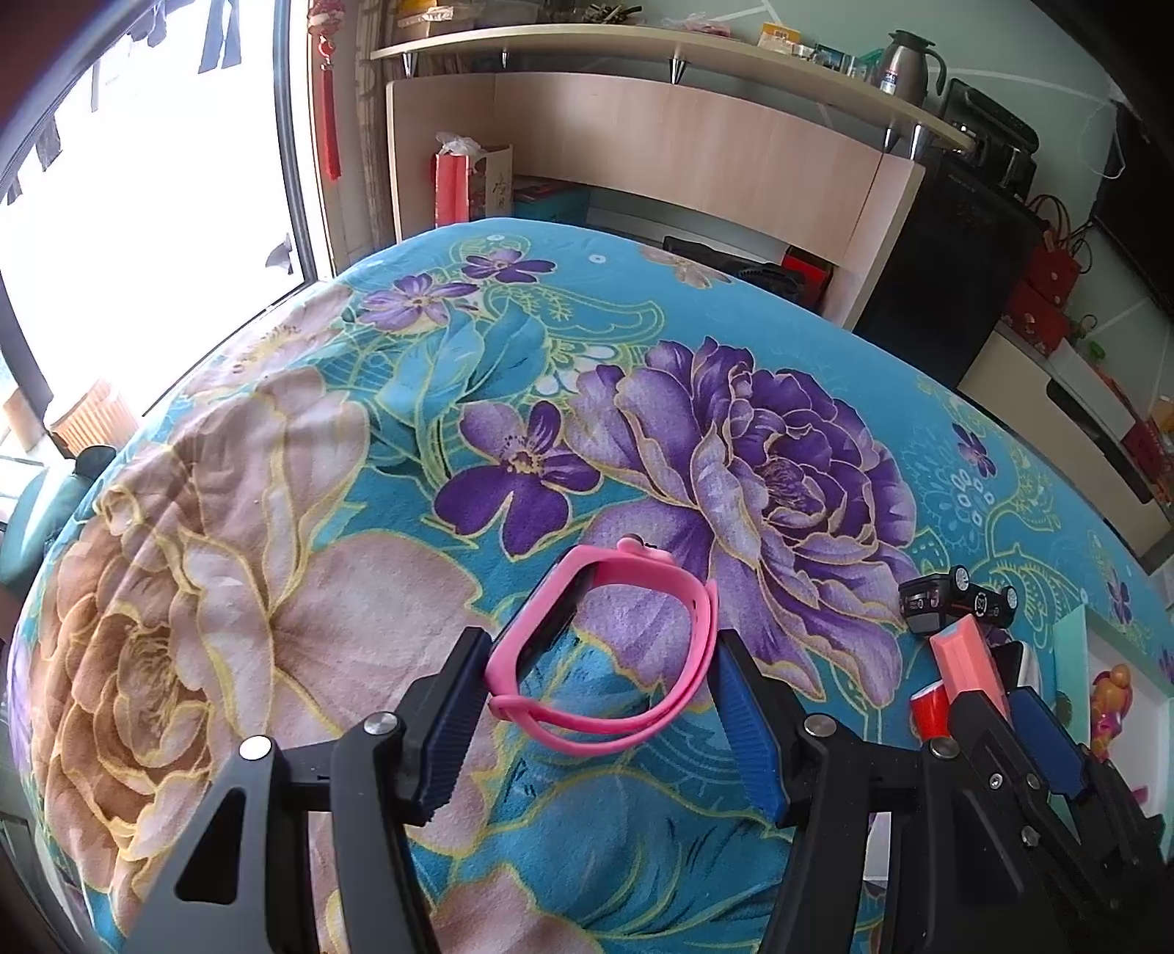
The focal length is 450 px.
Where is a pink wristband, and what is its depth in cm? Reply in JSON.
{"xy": [633, 564], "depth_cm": 12.3}
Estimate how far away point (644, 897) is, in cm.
9.9
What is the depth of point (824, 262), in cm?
106.1
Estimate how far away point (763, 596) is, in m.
0.164
